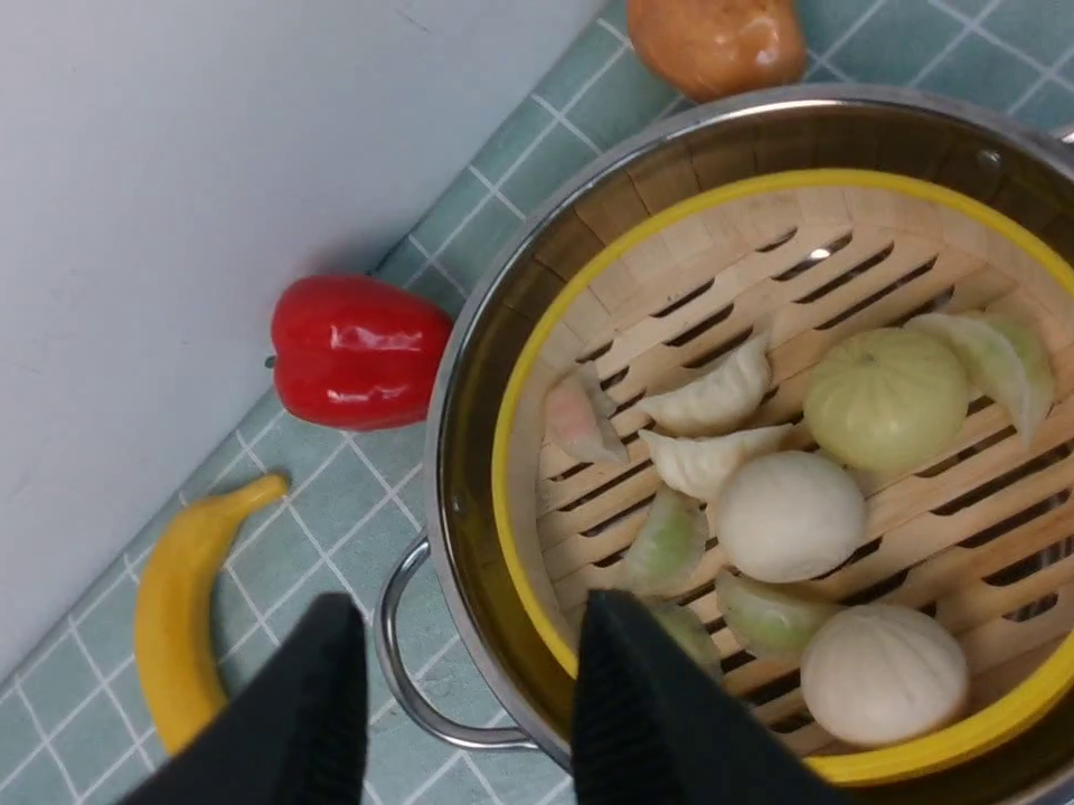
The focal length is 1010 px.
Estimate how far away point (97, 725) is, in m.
0.542
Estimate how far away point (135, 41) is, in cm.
31.0
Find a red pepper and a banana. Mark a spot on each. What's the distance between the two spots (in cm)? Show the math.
Red pepper: pixel (357, 331), depth: about 43.8 cm
Banana: pixel (182, 689), depth: about 47.9 cm
Gap across the image: about 18.7 cm
Depth gap = 47.9 - 43.8 = 4.1 cm
Distance = sqrt(gap across the image^2 + depth gap^2) = sqrt(18.7^2 + 4.1^2) = 19.1 cm
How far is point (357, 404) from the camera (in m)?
0.438
